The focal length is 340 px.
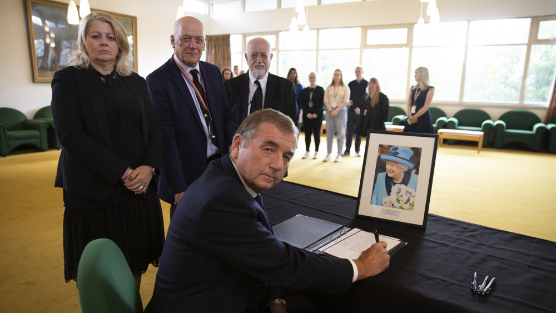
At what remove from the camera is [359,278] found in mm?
1134

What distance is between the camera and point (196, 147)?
6.96 feet

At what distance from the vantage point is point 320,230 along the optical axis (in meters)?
1.49

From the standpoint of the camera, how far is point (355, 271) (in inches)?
44.6

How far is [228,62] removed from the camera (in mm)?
12297

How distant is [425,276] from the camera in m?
1.16

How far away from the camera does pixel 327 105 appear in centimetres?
654

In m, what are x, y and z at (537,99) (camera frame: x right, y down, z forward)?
(6.49, -1.42, 8.59)

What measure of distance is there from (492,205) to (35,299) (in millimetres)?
4624

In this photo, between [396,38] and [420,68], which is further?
[396,38]

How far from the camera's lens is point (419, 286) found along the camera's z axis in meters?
1.09

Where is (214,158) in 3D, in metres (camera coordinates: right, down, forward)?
(-0.41, 0.01, 2.25)

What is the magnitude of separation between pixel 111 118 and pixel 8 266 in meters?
1.83

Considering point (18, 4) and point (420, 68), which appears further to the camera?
point (18, 4)

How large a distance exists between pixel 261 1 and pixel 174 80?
1066cm

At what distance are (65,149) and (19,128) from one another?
23.3 feet

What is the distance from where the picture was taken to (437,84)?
9602 mm

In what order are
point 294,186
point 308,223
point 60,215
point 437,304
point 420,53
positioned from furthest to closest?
1. point 420,53
2. point 60,215
3. point 294,186
4. point 308,223
5. point 437,304

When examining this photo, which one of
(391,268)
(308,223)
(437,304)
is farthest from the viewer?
(308,223)

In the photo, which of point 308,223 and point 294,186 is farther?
point 294,186

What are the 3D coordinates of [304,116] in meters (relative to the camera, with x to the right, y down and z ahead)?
(0.54, -0.80, 6.86)

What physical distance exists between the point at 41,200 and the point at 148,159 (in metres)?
3.18

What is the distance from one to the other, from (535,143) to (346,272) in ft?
29.3
